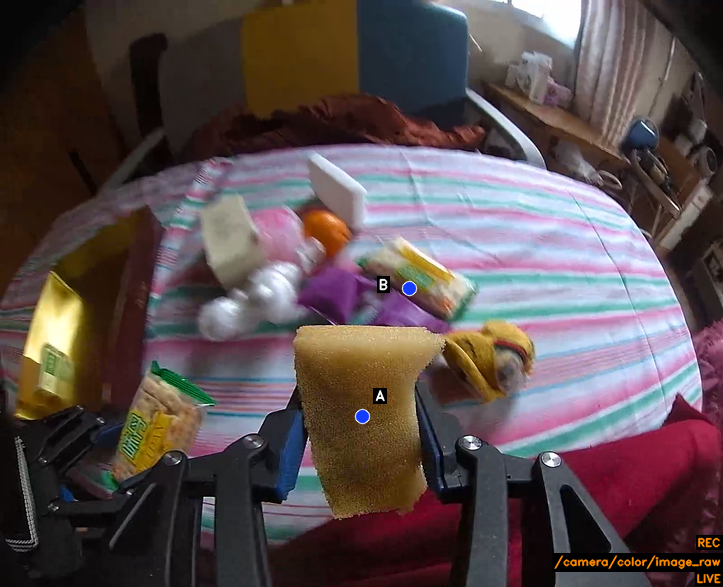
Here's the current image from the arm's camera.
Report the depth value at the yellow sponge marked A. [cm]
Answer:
9.9 cm
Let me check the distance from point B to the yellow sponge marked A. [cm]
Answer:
17.9 cm
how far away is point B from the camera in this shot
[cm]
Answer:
26.0 cm
